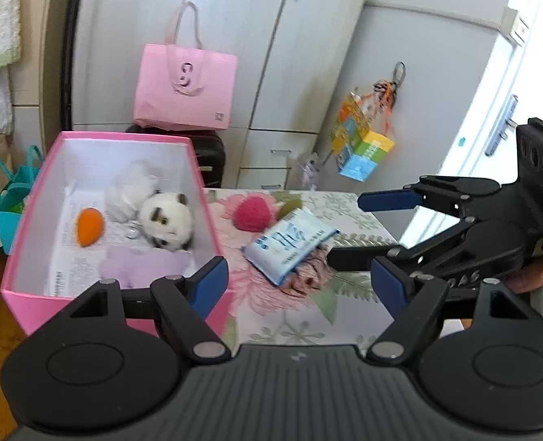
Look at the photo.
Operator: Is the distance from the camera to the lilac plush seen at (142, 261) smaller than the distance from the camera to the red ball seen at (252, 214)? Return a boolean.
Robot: True
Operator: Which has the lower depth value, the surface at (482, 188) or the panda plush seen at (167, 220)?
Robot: surface at (482, 188)
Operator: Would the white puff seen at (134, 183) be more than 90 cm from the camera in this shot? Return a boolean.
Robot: False
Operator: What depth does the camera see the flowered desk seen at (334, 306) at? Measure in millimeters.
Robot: 402
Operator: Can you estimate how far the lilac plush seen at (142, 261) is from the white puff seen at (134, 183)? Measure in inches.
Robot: 4.5
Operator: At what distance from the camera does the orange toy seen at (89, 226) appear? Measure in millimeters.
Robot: 348
